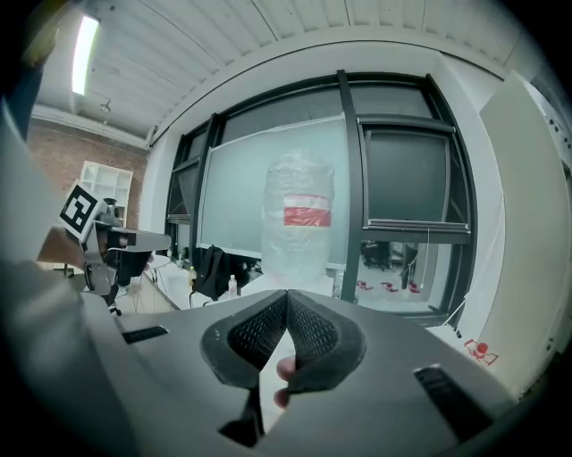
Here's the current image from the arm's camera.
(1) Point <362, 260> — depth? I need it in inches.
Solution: 35.1
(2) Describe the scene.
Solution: A wide fisheye view shows a white room with large dark-framed windows and a ceiling light. A large translucent wrapped bundle with a red and white band stands in front of the windows, with dark gripper fingers in the foreground. On the left are a black-and-white square marker, a chair, white shelves and a brick wall.
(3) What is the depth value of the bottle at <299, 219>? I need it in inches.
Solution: 15.9
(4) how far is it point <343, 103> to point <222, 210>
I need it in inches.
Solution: 60.9
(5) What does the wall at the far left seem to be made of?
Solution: Brick
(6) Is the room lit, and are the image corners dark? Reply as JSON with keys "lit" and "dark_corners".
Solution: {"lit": true, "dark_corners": true}
